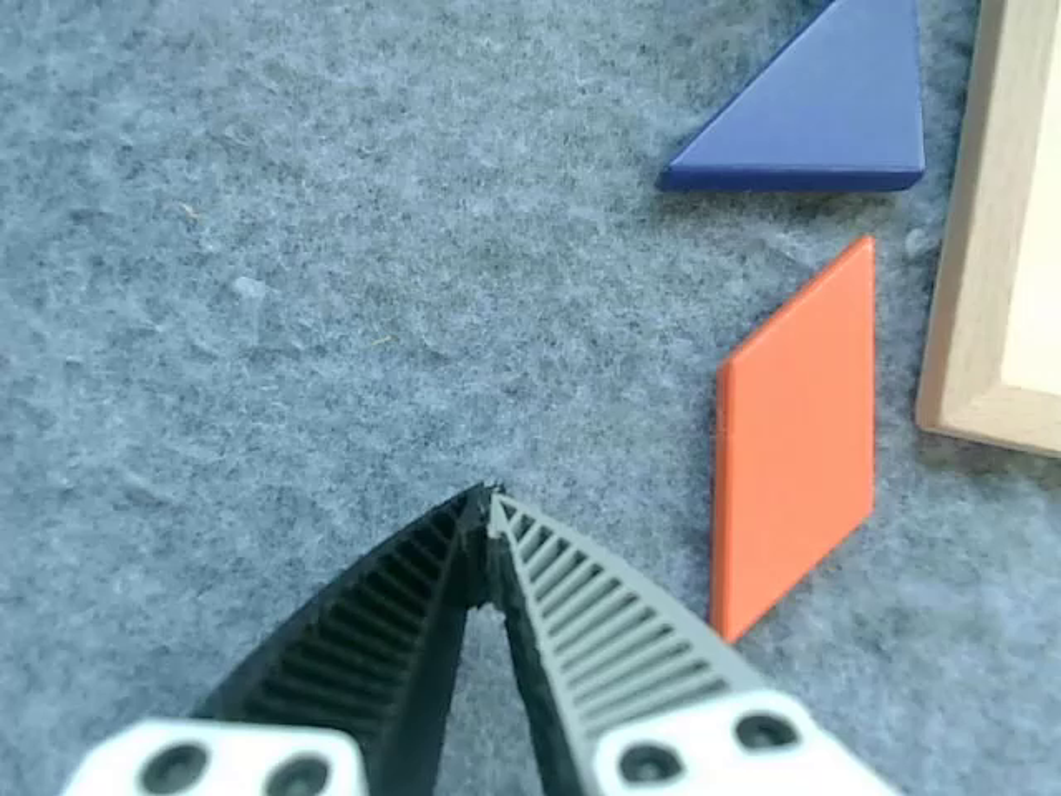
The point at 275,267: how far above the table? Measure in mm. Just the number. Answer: 0
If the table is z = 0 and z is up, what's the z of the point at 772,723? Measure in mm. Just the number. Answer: 57
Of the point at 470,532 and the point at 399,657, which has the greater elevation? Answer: point at 399,657
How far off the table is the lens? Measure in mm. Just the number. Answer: 135
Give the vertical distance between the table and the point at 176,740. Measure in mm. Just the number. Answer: 61
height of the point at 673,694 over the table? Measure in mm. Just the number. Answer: 51
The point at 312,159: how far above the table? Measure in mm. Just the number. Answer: 0
